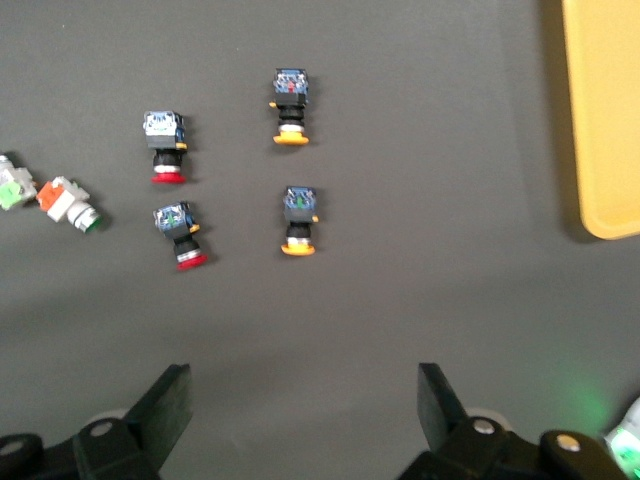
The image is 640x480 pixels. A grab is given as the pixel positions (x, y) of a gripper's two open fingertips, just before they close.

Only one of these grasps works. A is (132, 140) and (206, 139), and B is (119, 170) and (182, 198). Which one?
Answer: A

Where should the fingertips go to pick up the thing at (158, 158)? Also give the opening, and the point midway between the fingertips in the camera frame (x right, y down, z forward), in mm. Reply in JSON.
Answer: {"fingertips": [[144, 149], [195, 147]], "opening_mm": 58, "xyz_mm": [-174, -106, 440]}

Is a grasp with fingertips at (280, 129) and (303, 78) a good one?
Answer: No

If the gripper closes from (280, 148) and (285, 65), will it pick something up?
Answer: Yes

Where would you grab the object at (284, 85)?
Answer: [[266, 108], [316, 108]]

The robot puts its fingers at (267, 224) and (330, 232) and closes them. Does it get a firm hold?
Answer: Yes

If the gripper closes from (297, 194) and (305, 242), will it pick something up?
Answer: No

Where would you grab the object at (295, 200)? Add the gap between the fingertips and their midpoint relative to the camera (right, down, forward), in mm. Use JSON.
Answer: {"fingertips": [[276, 217], [326, 219]], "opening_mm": 59, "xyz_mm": [-25, -27, 460]}

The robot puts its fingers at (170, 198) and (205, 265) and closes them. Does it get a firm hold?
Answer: Yes

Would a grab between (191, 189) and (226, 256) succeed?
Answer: No

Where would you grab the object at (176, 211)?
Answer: [[167, 242], [209, 221]]

